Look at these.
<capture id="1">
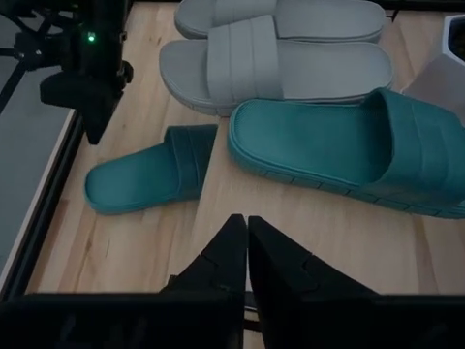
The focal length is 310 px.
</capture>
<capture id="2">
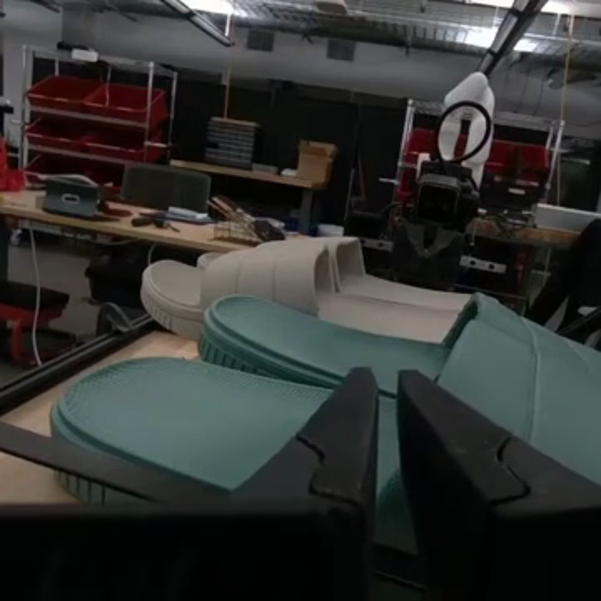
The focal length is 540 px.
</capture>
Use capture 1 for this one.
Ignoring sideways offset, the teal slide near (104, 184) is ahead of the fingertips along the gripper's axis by 0.322 meters.
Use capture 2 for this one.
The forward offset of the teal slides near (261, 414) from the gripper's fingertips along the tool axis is 0.068 meters.
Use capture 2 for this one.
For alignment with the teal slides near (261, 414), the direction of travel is left.
